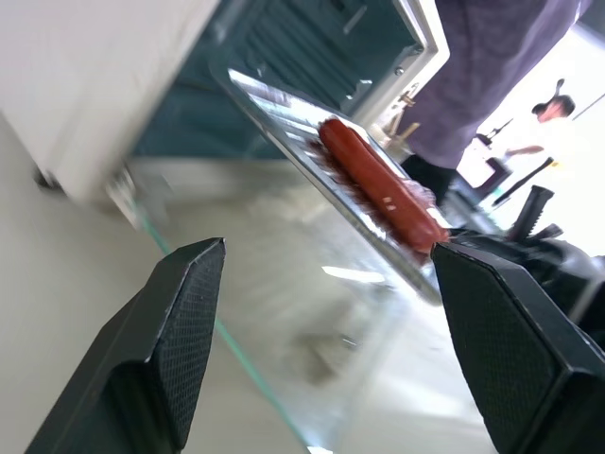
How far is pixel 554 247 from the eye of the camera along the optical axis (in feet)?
0.797

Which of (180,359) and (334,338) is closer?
(180,359)

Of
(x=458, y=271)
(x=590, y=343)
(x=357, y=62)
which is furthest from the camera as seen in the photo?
(x=357, y=62)

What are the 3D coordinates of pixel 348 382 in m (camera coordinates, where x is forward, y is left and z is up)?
(0.253, -0.031, -0.106)

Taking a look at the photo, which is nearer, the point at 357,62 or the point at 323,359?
the point at 323,359

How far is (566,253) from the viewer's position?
0.777ft

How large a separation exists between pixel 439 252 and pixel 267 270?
182 millimetres

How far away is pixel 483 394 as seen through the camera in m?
0.075

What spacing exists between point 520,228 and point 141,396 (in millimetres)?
265

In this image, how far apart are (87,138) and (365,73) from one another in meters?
0.311

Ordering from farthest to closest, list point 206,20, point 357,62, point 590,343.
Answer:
point 357,62
point 206,20
point 590,343

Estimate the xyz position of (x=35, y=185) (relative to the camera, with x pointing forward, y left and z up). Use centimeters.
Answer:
(19.0, 13.8, 2.2)

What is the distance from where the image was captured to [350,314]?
30.3 centimetres

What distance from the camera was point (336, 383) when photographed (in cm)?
24.4

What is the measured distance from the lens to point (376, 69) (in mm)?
396

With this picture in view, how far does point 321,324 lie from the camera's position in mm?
271

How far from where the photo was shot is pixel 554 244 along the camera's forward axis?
244 mm

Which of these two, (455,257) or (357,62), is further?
(357,62)

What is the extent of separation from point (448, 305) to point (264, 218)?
0.759 feet

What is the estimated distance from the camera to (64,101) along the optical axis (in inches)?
6.72

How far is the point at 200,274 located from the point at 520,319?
64 millimetres

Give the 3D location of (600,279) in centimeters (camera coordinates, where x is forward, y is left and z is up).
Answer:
(22.3, -18.1, -3.1)

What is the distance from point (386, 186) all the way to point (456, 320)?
0.137 metres
